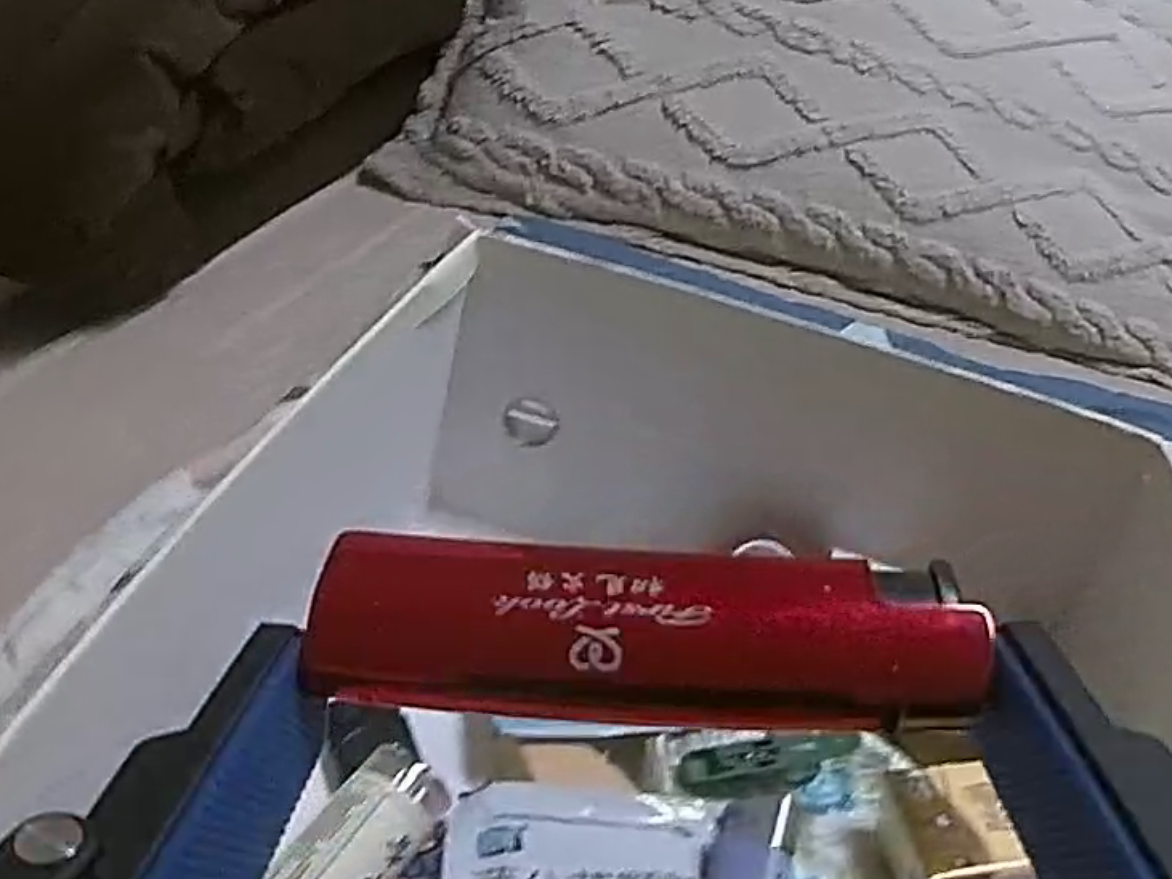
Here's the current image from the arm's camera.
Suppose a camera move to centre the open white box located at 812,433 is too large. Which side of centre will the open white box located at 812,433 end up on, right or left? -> left
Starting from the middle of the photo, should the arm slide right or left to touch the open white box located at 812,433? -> right
